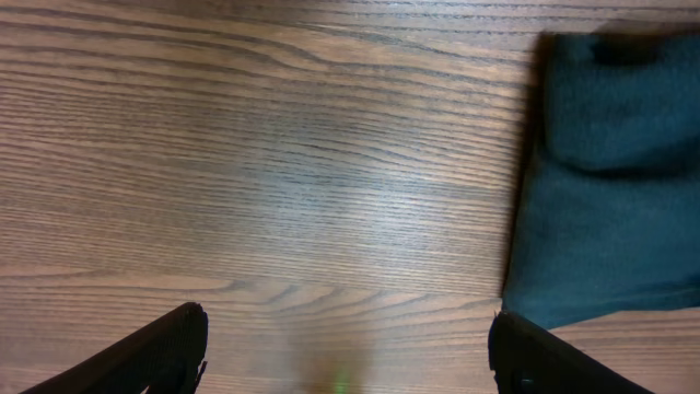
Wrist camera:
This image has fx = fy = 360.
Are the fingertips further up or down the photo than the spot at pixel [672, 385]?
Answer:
In the photo, the fingertips appear further up.
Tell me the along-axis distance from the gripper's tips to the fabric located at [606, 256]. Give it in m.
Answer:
The approach depth from the fingertips to the fabric located at [606, 256] is about 0.104 m.
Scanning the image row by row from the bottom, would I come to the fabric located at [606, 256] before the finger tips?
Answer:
No.
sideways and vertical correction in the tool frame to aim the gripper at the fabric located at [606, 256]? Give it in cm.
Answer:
The in-plane displacement from the gripper axis to the fabric located at [606, 256] amounts to 15.4 cm right and 5.2 cm down.
